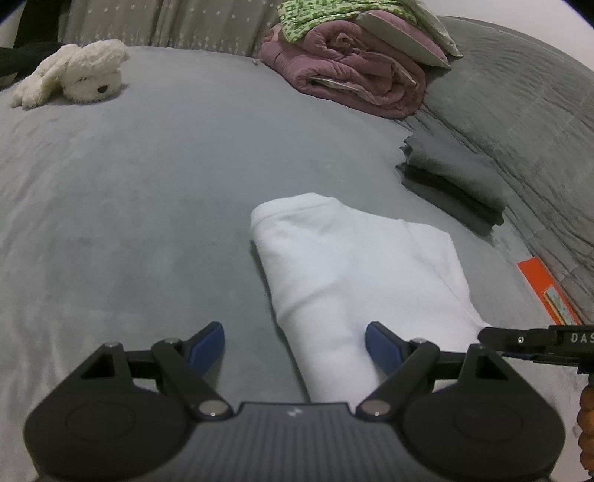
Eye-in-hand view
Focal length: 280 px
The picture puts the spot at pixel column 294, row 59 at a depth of 75.4 centimetres.
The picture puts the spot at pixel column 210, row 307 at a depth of 16.7 centimetres.
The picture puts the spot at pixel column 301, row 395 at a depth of 14.7 centimetres.
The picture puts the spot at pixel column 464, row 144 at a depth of 72.0 centimetres.
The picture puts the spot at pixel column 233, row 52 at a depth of 172.6 centimetres.
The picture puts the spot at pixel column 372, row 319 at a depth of 15.4 centimetres.
